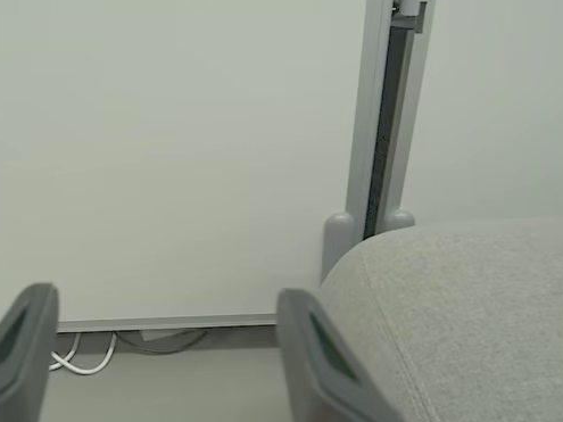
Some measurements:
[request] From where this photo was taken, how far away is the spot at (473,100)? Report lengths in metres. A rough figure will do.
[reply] The depth is 0.76 metres.
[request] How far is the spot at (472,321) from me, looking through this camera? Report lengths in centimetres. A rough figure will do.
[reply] I'd say 37 centimetres.
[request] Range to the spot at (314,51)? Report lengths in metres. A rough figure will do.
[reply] Somewhere near 0.70 metres.
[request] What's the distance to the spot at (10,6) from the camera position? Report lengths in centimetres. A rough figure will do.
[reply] 62 centimetres or so.
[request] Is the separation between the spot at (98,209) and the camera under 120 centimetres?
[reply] yes
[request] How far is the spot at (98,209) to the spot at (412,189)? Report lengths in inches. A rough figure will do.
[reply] Around 17 inches, point to point.
